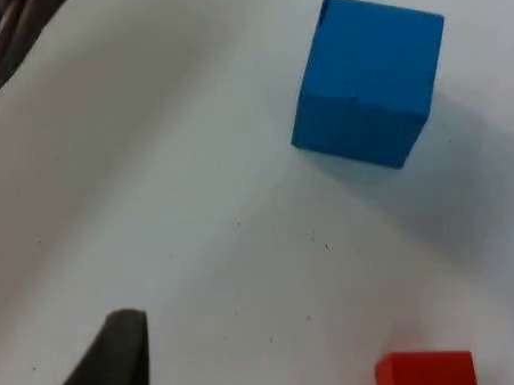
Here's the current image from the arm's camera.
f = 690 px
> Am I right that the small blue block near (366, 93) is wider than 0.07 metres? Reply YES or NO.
NO
